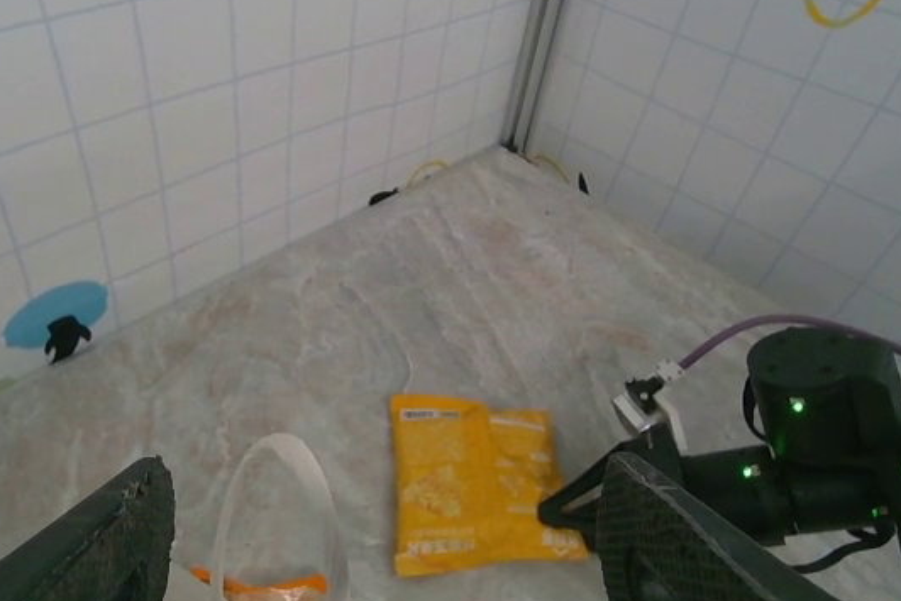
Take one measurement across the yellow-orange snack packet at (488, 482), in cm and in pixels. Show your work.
Physical span ≈ 12.4 cm
Edges: (398, 485), (561, 481)
Span in the image = √((561 - 398)² + (485 - 481)²) = 163 px
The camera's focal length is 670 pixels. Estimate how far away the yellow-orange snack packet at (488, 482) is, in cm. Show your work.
Distance = focal length × physical span / span in the image = 670 × 12.4 / 163 = 51.0 cm
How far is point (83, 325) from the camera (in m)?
0.59
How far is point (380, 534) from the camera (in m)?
0.48
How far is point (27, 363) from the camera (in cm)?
57.3
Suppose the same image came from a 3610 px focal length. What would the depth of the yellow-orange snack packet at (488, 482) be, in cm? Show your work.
Distance = focal length × physical span / span in the image = 3610 × 12.4 / 163 = 274.6 cm
